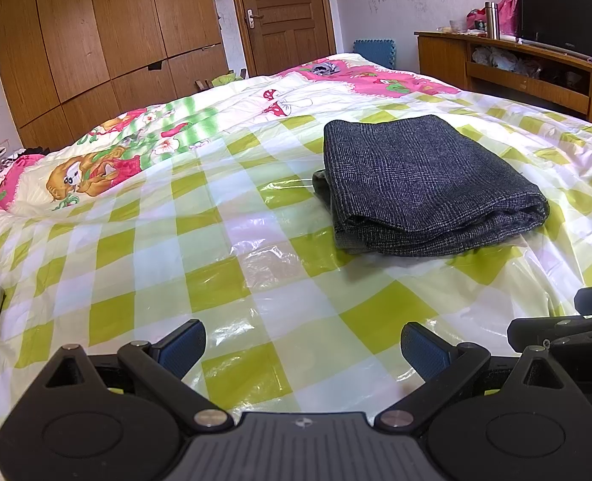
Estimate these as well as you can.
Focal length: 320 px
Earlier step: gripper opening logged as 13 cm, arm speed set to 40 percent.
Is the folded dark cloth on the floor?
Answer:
No, it is lying on the checked plastic sheet.
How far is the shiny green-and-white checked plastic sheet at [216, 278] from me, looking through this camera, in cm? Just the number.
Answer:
28.5
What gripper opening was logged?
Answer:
The logged gripper opening was 13 cm.
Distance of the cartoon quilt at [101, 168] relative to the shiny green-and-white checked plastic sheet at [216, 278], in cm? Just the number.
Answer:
53.7
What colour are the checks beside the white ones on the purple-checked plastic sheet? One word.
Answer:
Green
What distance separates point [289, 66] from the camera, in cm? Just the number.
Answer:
263.1
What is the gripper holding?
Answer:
Nothing
